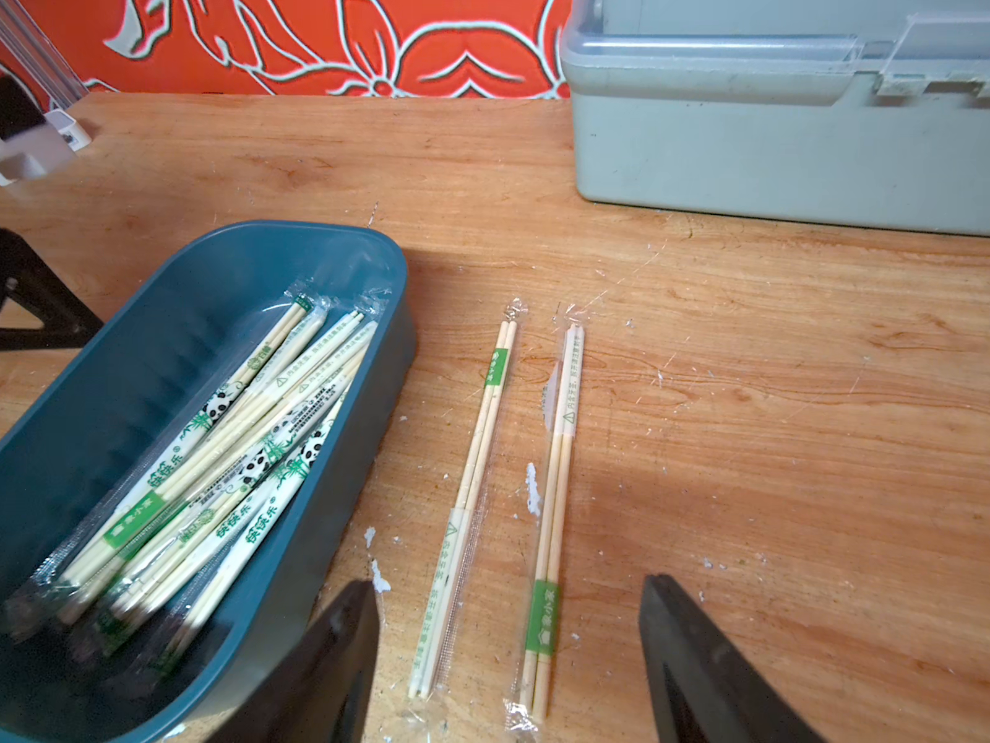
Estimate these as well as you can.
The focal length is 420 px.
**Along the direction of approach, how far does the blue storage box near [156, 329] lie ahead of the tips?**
0.18 meters

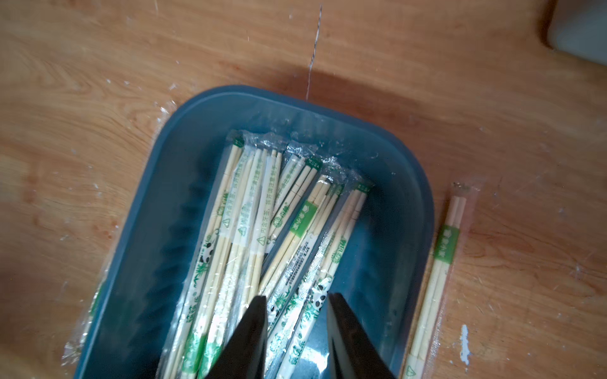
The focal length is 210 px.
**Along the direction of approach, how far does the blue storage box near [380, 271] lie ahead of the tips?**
0.04 meters

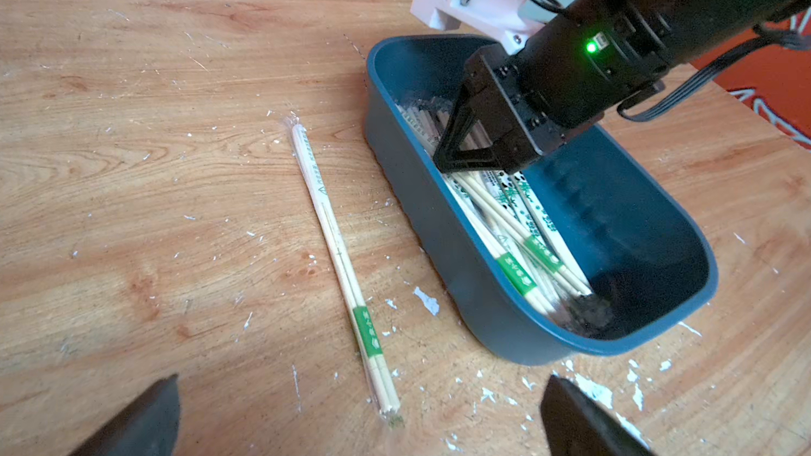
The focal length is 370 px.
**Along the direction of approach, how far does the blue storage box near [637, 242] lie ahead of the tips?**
0.16 meters

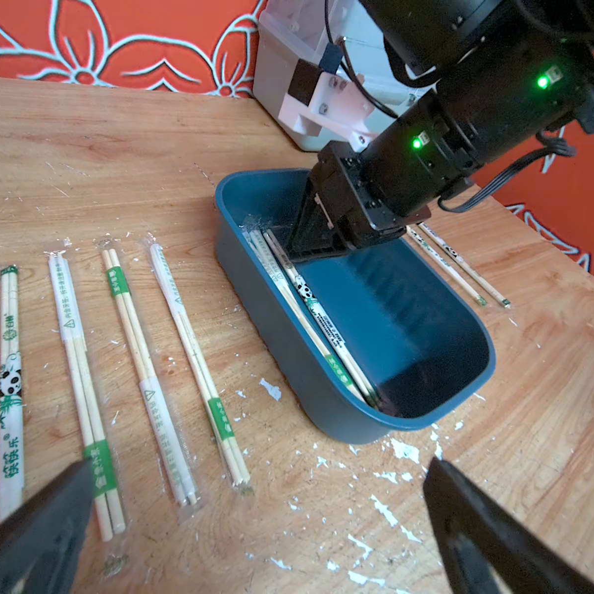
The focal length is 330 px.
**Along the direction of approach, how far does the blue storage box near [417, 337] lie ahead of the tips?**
0.20 meters

